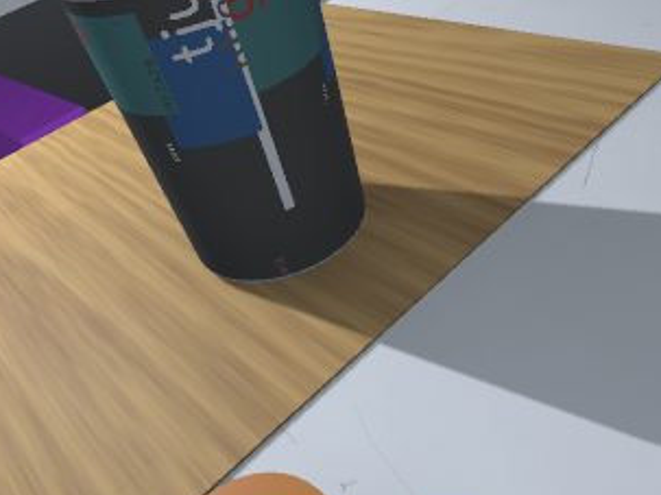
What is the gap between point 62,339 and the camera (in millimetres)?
220

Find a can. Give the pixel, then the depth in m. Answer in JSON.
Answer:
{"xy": [225, 79], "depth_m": 0.164}

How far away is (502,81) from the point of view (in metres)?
0.30

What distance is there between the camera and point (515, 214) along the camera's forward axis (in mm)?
216

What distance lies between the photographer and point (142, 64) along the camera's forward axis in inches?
6.38

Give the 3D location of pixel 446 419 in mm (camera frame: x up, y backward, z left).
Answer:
(-50, -155, -34)

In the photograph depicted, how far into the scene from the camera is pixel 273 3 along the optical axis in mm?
161

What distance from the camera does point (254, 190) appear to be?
0.611 feet

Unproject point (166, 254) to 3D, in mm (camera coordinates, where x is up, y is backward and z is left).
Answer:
(-4, -248, 71)

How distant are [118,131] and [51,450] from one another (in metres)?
0.23

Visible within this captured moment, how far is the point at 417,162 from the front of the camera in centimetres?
25.7

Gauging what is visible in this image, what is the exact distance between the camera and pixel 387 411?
16.2 cm
